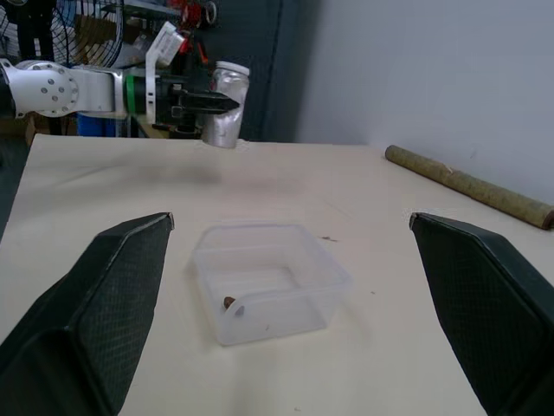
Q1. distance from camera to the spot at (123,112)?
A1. Its depth is about 16.4 in.

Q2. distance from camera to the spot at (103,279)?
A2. Its depth is about 2.4 in.

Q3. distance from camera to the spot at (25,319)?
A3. Its depth is about 2.2 in.

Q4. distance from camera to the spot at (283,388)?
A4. Its depth is about 8.7 in.

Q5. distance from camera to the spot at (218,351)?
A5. Its depth is about 9.4 in.

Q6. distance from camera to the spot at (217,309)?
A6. Its depth is about 9.6 in.

